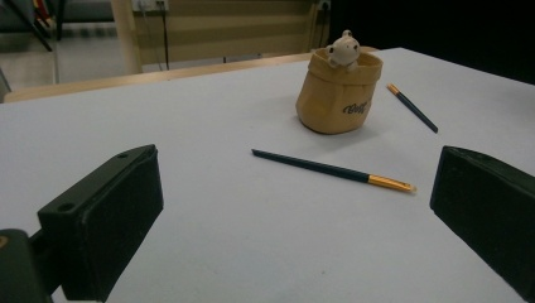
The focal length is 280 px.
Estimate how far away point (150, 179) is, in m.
0.085
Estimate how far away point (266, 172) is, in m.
0.247
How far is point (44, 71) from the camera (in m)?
2.201
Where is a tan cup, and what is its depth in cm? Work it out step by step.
Position in the image: (333, 104)
Opposite edges: (305, 80), (371, 101)
Size in pixels = sqrt((371 - 305)**2 + (101 - 80)**2) = 69 px
Physical size ~ 7.6 cm
Depth = focal length * physical size / size in pixels = 280 * 7.6 / 69 = 30.8 cm
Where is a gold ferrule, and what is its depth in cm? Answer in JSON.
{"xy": [376, 179], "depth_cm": 24.0}
